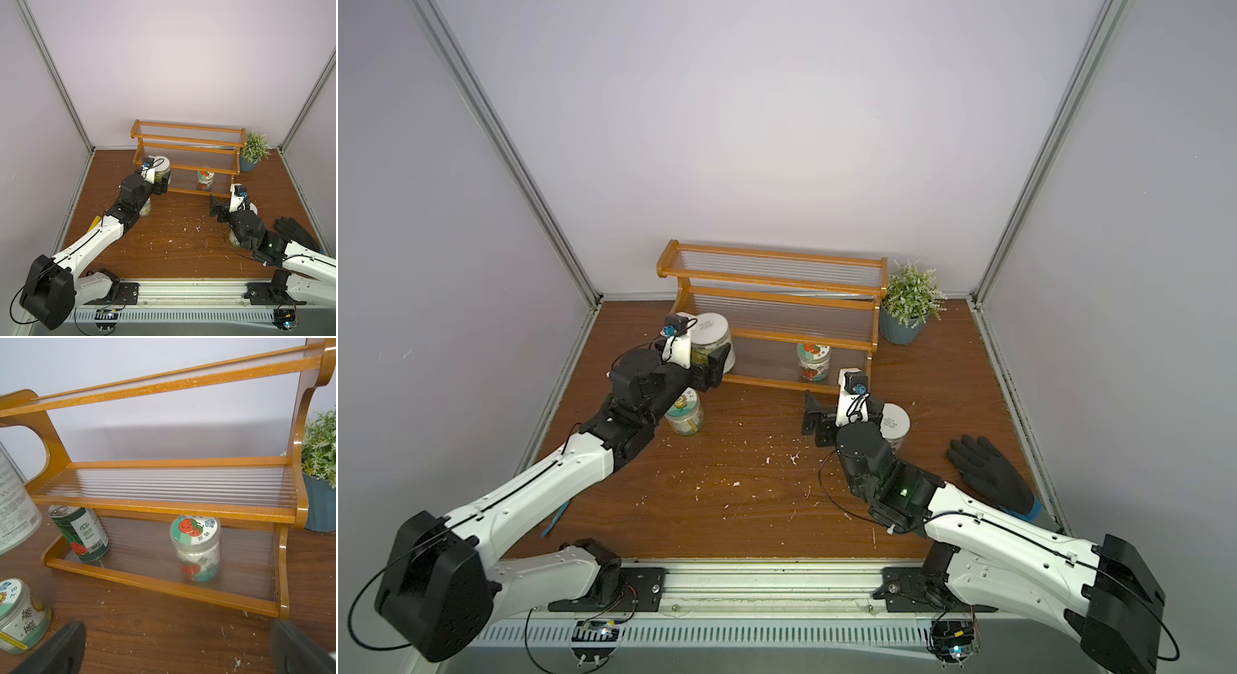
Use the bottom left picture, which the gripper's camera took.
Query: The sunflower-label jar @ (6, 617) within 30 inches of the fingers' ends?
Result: yes
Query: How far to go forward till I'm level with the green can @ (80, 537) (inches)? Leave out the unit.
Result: 10.9
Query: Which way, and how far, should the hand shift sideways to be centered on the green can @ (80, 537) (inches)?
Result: left by 7.1
